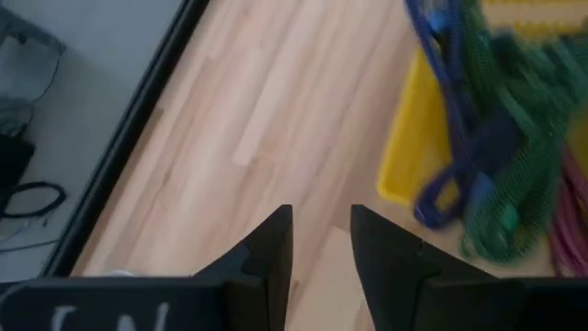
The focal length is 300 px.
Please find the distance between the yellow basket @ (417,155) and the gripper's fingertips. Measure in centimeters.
11.0
